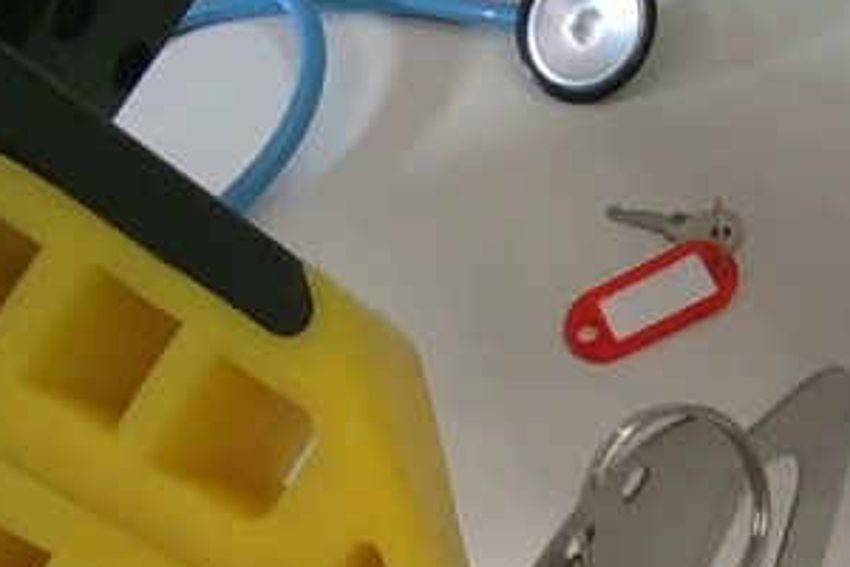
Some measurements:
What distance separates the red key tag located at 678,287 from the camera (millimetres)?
296 mm or so.
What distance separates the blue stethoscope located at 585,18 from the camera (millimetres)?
333 mm or so.
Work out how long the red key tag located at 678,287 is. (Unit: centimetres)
It's 4.9 cm long.
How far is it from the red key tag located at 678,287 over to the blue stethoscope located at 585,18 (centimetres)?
Around 9.7 cm, point to point.
